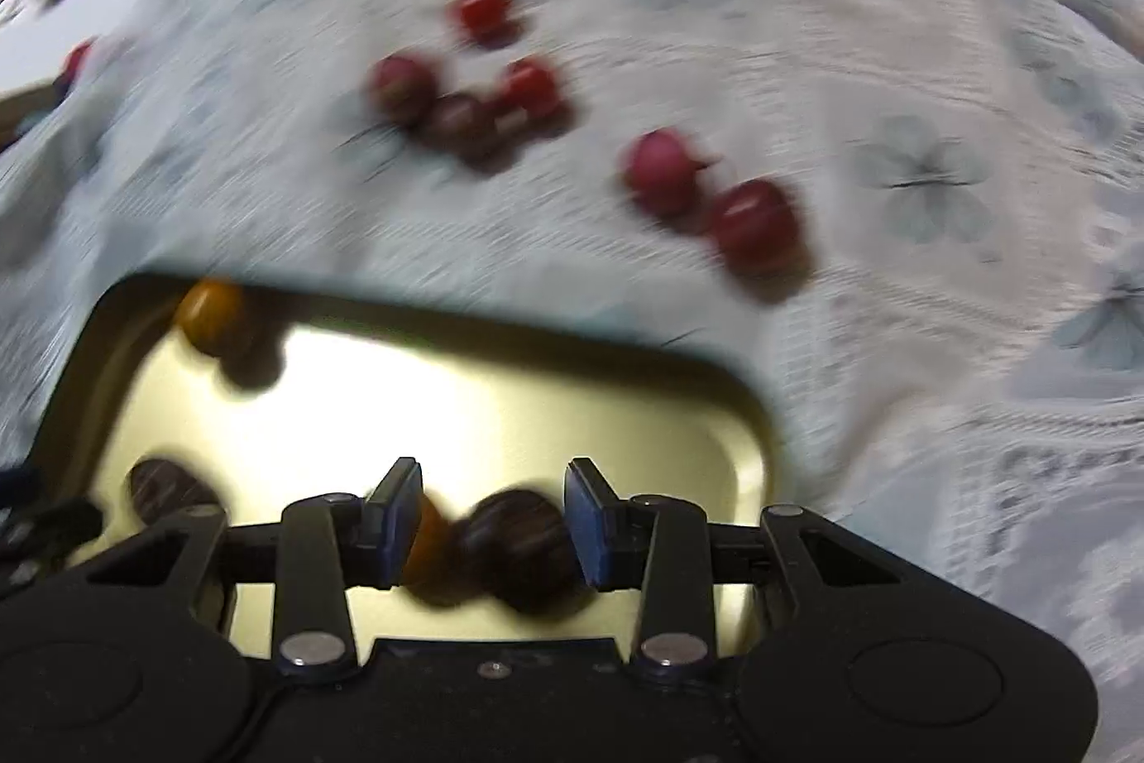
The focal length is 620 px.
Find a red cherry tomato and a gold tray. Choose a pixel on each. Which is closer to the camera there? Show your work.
Red cherry tomato: at (530, 86), depth ≈ 27.5 cm
Gold tray: at (493, 407), depth ≈ 24.1 cm
Depths: 24.1 < 27.5
Answer: gold tray
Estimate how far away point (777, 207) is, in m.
0.218
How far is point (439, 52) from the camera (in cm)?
32.9
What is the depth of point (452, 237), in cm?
27.4
